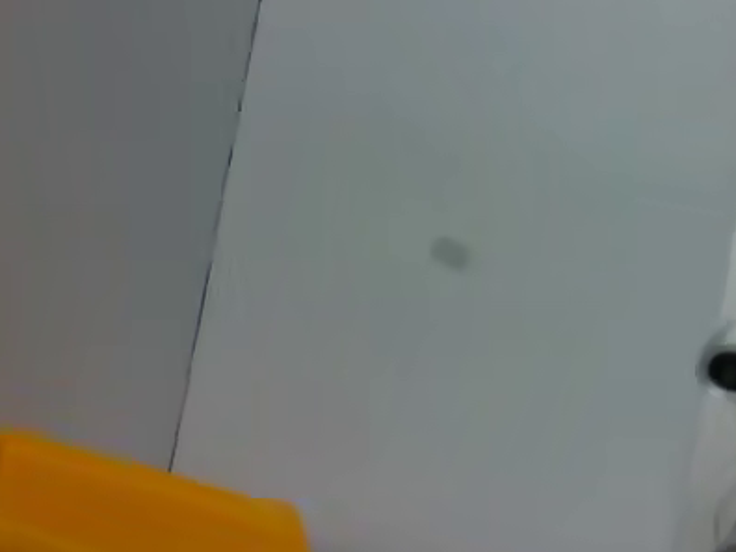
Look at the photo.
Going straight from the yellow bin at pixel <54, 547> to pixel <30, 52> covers 29.6 cm.
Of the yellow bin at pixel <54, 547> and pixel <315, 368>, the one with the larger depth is pixel <315, 368>.
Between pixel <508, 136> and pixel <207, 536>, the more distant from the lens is pixel <508, 136>.
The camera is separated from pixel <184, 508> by 61.1 cm.
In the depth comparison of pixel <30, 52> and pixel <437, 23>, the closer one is pixel <30, 52>.
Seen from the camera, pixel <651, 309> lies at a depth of 85.6 cm.
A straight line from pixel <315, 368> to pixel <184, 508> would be 31.7 cm long.
